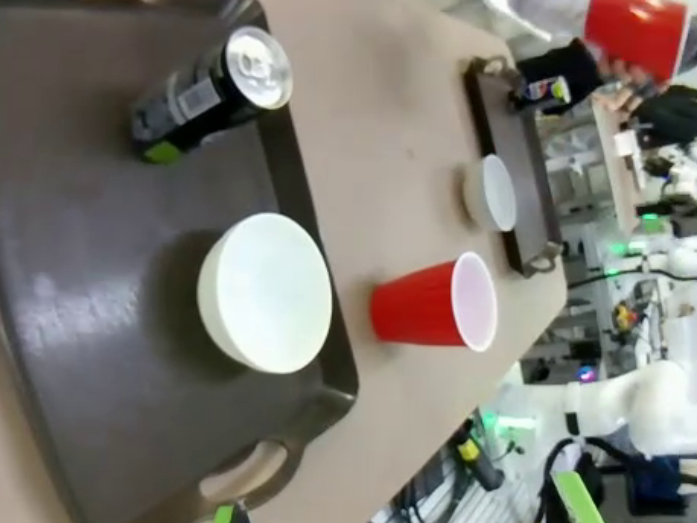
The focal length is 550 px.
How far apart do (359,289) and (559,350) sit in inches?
99.40

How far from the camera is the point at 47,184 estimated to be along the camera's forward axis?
12.11 inches

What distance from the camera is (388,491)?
1.777 ft

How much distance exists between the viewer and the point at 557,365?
8.925ft

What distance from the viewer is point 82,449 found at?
29.9 centimetres

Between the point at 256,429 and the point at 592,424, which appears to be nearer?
the point at 256,429

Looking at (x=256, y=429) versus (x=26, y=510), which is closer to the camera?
(x=26, y=510)

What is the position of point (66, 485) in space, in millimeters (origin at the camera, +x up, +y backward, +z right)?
(-127, -273, -165)

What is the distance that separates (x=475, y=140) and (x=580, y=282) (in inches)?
72.26

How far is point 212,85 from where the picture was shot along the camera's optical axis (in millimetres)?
300

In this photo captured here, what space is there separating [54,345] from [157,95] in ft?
0.56

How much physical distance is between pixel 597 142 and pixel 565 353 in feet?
3.71

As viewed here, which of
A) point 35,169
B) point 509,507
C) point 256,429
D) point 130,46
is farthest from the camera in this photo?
point 509,507

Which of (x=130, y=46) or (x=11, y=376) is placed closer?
(x=11, y=376)

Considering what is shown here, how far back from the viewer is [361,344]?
54.6cm

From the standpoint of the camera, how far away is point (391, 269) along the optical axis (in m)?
0.61

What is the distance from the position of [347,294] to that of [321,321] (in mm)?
129

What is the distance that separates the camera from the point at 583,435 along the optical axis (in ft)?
3.27

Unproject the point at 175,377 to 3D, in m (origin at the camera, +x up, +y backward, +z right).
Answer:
(-0.079, -0.365, -0.120)

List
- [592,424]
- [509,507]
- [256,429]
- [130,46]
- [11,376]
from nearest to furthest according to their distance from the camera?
[11,376]
[130,46]
[256,429]
[592,424]
[509,507]

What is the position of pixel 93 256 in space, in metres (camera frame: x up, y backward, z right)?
(0.005, -0.328, -0.163)

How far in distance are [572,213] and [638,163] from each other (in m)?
0.58

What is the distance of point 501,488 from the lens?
1.09 m
